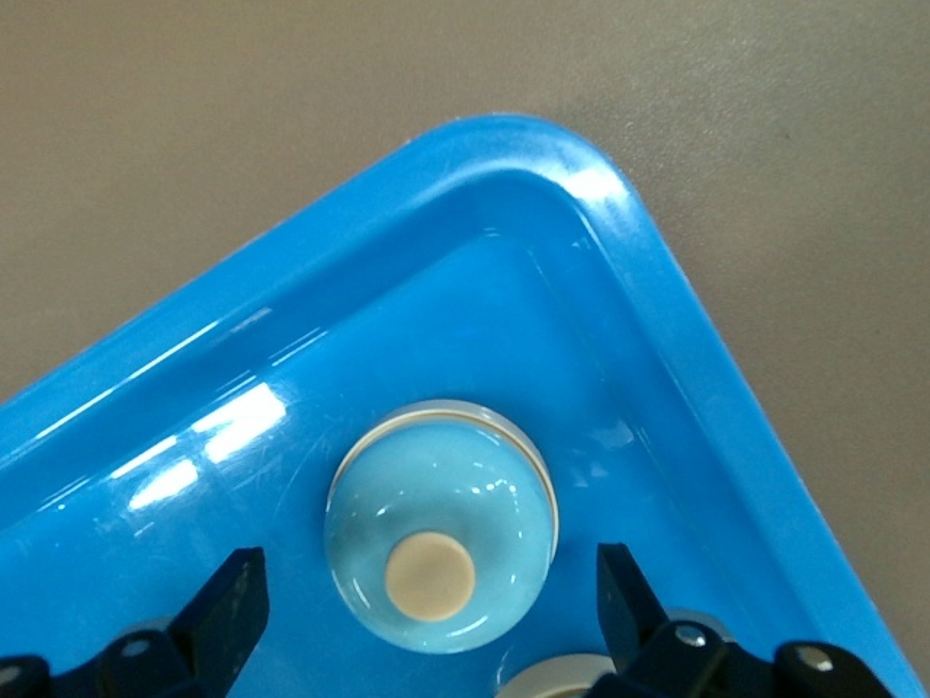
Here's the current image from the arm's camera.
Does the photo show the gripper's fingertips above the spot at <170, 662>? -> Yes.
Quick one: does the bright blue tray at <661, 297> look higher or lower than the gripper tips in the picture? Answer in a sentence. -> The bright blue tray at <661, 297> is higher in the picture.
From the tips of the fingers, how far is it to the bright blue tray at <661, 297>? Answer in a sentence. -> The Euclidean distance from the gripper fingertips to the bright blue tray at <661, 297> is 9.7 centimeters.
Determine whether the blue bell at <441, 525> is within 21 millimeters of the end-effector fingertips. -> No.
